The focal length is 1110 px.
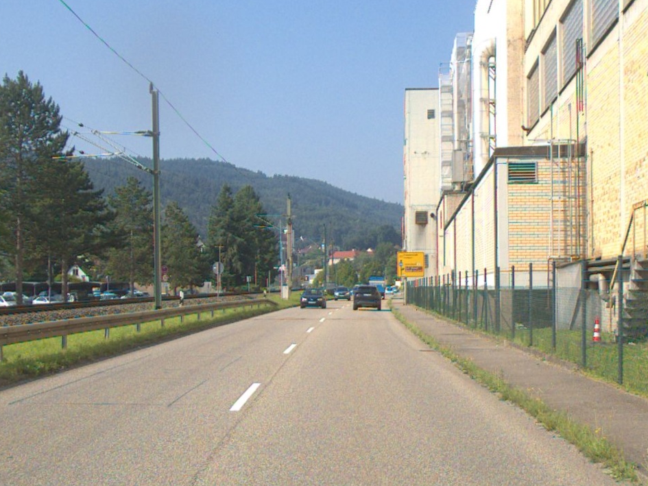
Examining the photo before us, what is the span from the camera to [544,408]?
13.3 m

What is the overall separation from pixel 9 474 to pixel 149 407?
520 centimetres

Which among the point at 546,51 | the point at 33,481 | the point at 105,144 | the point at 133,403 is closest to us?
the point at 33,481

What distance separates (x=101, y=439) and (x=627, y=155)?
18258mm

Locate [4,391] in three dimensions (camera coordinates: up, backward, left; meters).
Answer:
(-2.09, -16.45, 4.73)

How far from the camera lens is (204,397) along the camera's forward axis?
15.5 m

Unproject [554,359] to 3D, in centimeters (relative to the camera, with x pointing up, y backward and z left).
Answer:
(-216, -2131, -448)

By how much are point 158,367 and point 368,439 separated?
1057 centimetres

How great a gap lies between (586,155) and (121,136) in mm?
24090

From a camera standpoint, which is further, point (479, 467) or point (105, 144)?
point (105, 144)

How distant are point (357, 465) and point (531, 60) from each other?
1506 inches

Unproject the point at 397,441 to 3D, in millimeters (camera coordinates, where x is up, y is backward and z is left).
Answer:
(-1943, -11303, -756)

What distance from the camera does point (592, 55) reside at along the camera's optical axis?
3117 centimetres

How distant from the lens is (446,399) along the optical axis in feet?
51.5

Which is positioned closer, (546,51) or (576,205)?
(576,205)

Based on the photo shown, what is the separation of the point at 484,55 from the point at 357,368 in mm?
34549

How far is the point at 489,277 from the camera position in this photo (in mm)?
35876

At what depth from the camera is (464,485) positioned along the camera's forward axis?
8.82 metres

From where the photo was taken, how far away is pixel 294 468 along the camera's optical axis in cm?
952

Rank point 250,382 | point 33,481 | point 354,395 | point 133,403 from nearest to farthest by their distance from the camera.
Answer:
point 33,481 < point 133,403 < point 354,395 < point 250,382

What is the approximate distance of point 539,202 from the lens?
32.3m

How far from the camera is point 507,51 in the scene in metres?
48.4

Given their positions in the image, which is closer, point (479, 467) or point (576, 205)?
point (479, 467)
